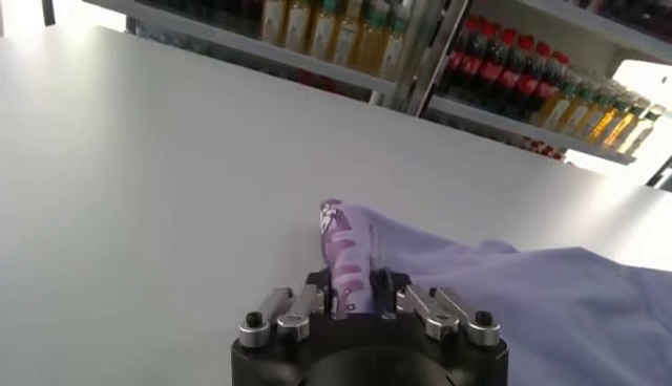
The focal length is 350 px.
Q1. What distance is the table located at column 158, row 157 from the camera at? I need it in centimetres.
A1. 28.8

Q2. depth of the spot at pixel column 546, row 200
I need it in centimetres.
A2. 48.2

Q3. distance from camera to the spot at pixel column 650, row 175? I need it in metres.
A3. 1.385

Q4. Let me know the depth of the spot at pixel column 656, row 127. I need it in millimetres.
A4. 1219

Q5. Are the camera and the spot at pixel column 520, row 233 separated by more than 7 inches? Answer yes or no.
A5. yes

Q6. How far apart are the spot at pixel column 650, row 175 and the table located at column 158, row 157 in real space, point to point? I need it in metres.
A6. 1.793

